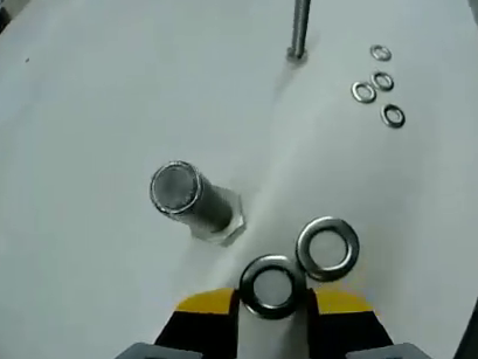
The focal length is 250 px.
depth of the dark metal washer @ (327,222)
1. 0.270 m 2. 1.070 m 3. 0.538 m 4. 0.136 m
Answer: 4. 0.136 m
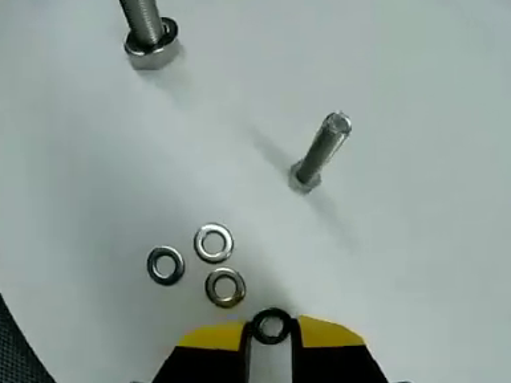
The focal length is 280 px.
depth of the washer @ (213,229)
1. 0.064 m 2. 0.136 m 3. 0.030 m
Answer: 2. 0.136 m
